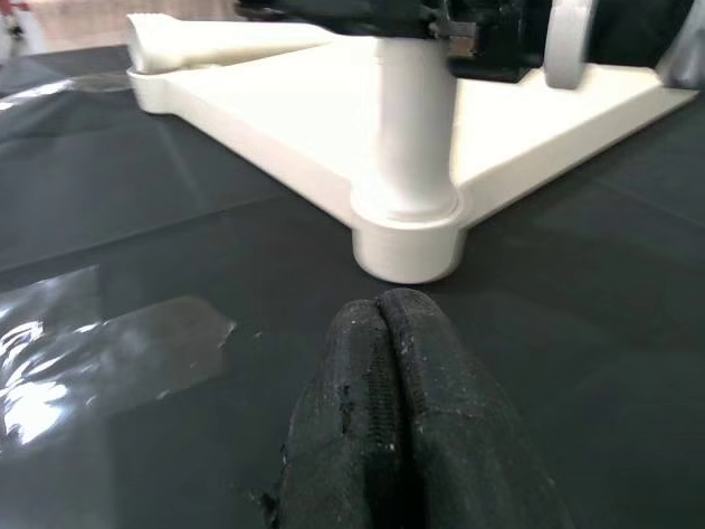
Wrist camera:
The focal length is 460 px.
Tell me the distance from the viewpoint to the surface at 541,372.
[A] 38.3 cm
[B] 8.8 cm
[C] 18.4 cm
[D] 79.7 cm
[C]
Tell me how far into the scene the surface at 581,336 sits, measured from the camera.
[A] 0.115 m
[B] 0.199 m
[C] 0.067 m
[B]
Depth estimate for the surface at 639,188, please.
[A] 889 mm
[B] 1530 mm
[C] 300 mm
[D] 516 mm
[C]
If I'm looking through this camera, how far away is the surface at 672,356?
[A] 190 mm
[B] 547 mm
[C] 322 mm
[A]
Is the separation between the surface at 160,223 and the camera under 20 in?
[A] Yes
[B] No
[A]
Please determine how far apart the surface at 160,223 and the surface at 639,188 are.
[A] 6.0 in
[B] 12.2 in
[B]
